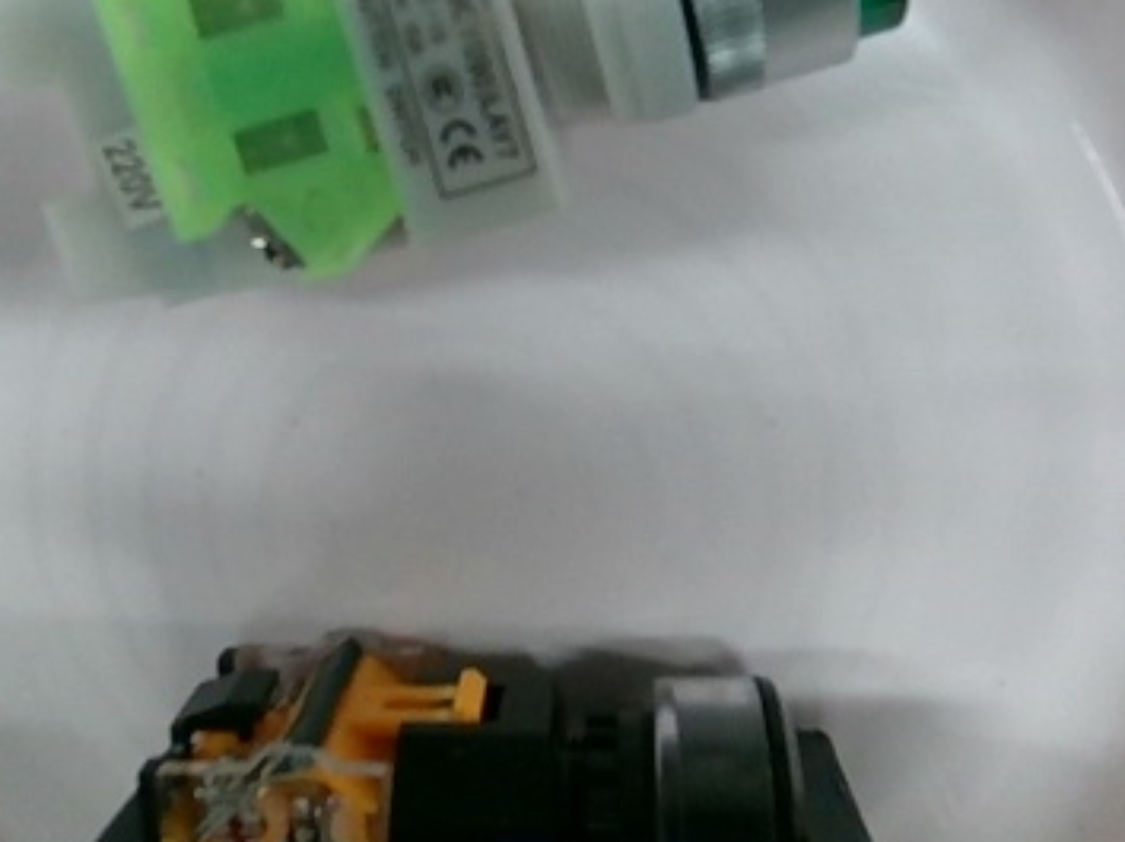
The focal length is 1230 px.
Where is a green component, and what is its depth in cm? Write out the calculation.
Position in the image: (227, 36)
Opposite edges: (130, 108), (348, 39)
Span in the image = √((348 - 130)² + (108 - 39)²) = 229 px
Physical span ≈ 2.0 cm
Distance from the camera = focal length · physical span / span in the image = 1230 · 2.0 / 229 = 10.7 cm
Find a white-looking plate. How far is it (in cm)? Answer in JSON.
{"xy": [904, 386], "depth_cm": 14.0}
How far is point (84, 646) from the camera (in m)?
0.148
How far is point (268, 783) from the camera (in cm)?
12.3
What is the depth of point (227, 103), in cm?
10.3
